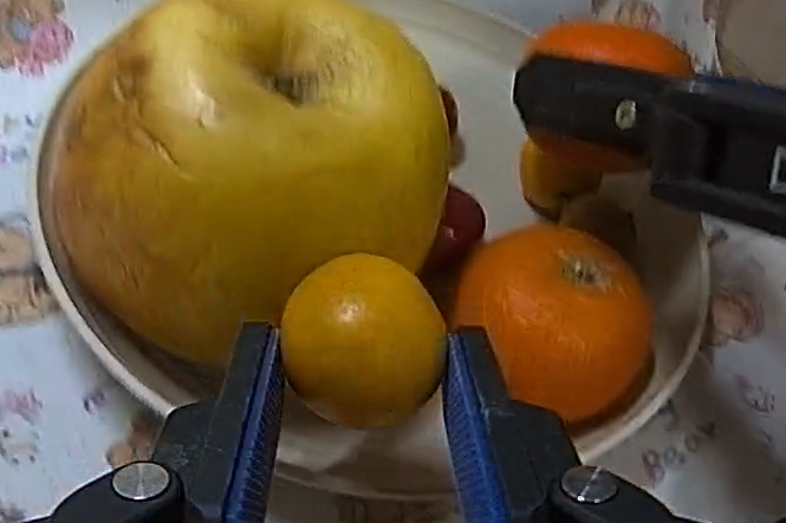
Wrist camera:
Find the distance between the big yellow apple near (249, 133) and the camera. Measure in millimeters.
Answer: 129 mm
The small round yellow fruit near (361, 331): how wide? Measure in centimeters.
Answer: 2.7 cm
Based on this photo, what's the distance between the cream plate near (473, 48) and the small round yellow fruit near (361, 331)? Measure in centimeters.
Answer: 18.1 cm
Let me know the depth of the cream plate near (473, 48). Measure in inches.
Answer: 10.7 in
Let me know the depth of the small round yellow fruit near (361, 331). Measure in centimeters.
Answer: 11.1 cm
